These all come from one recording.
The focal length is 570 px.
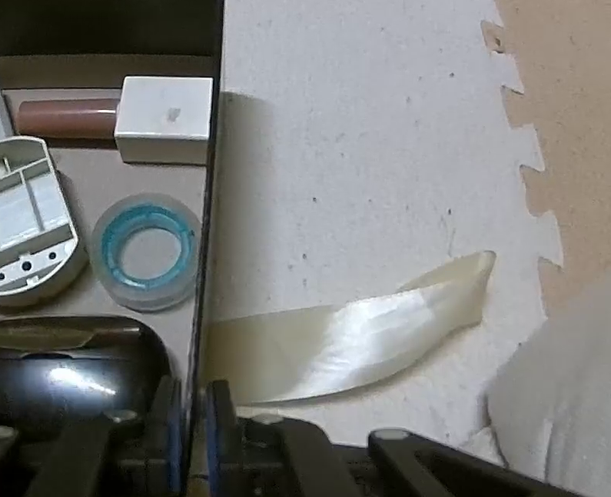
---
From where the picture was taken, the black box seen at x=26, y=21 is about 201 millimetres away.
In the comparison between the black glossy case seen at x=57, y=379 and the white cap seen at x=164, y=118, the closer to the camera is the black glossy case.
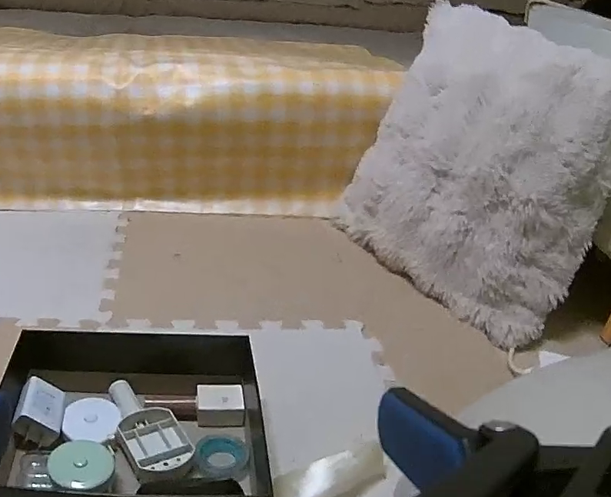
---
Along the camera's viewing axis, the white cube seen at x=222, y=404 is 461 millimetres out.
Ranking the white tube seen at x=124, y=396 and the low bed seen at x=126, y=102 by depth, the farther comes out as the low bed.
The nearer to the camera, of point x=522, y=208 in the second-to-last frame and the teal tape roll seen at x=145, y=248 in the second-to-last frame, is the teal tape roll seen at x=145, y=248 in the second-to-last frame.
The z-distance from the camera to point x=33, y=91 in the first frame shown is 236 millimetres.
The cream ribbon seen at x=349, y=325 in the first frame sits 206 millimetres from the camera.
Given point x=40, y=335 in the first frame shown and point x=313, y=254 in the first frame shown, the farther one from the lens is point x=313, y=254 in the first frame shown.
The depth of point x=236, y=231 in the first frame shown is 228 millimetres.
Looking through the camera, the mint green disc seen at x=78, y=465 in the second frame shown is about 361 millimetres away.
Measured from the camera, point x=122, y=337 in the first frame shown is 178 millimetres away.
